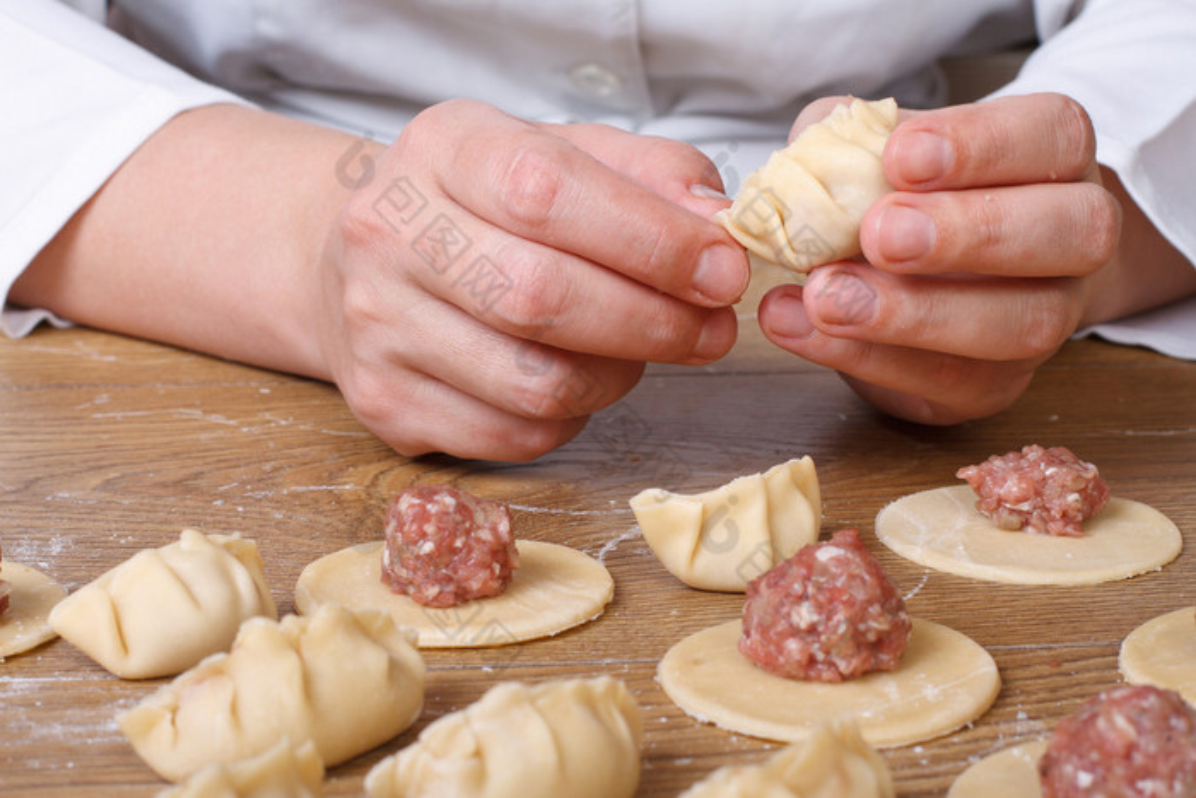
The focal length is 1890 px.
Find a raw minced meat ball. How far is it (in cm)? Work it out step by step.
Location: (826, 614)
Opposite edges: (744, 626), (904, 604)
Span in pixels = sqrt((904 - 744)**2 + (626 - 604)**2) = 162 px
Real span ~ 3.9 cm
Distance = focal length * real span / span in pixels = 1890 * 3.9 / 162 = 45.5 cm
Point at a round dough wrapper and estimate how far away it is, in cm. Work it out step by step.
Location: (872, 698)
Opposite edges: (663, 687), (998, 691)
Span in pixels = sqrt((998 - 663)**2 + (691 - 687)**2) = 335 px
Real span ~ 8.0 cm
Distance = focal length * real span / span in pixels = 1890 * 8.0 / 335 = 45.1 cm
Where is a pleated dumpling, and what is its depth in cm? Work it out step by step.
Location: (284, 694)
Opposite edges: (127, 735), (421, 660)
Span in pixels = sqrt((421 - 127)**2 + (735 - 660)**2) = 303 px
Real span ~ 6.9 cm
Distance = focal length * real span / span in pixels = 1890 * 6.9 / 303 = 43.0 cm
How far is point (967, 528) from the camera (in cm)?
53.6
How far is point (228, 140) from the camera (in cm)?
67.4
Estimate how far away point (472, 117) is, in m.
0.533
